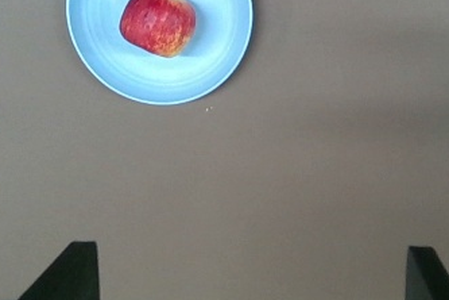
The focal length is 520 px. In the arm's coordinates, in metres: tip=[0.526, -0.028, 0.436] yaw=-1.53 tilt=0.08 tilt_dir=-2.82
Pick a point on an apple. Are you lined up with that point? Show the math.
Apple: at (157, 22)
Where the gripper would land: (267, 68)
Error right in the image ≈ -0.106 m
Error up in the image ≈ 0.060 m
Image right, in the arm's axes = (cos(yaw), sin(yaw)) = (cos(-1.53), sin(-1.53)) = (0.041, -0.999)
Image up, in the arm's axes = (-sin(yaw), cos(yaw)) = (0.999, 0.041)
Move = error right * image right + error up * image up = -0.106 * (0.041, -0.999) + 0.060 * (0.999, 0.041) = (0.056, 0.108) m
Goal = tip + move = (0.526, -0.028) + (0.056, 0.108) = (0.582, 0.080) m
Distance to move = sqrt(0.056^2 + 0.108^2) = 0.122 m
Lined up (within 0.02 m)? 0.122 >= 0.02, so no
